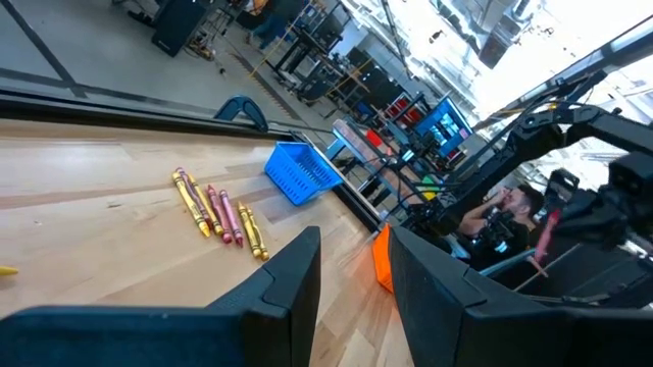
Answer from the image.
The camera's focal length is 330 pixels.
Q: To keep the yellow crayon @ (200,222) in view, which half of the photo should you cover, the right or left? Answer in JSON.
A: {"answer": "right"}
Q: Which vertical rule-of-thirds line is the red crayon @ (216,205) farther from: right or left? Answer in JSON.
A: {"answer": "right"}
Q: Where would you grab the red crayon @ (216,205), its left or right side, to pull it out toward the nearest side edge of the image? Answer in JSON.
A: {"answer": "left"}
